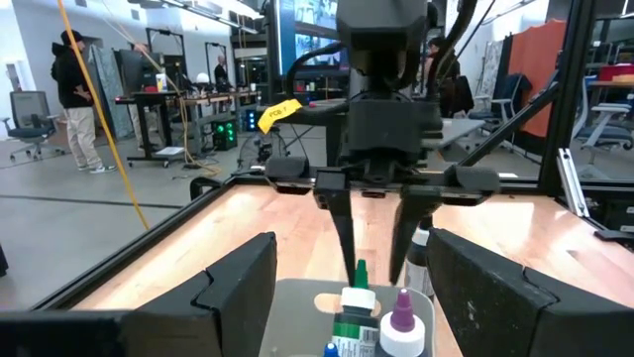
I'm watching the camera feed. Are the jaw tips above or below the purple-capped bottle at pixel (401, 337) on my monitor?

Above

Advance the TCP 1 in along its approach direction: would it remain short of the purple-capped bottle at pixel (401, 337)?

Yes

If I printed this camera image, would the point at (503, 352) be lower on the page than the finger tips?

Yes

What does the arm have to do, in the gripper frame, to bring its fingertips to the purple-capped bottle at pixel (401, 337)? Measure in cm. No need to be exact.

right: 4, down: 10, forward: 6

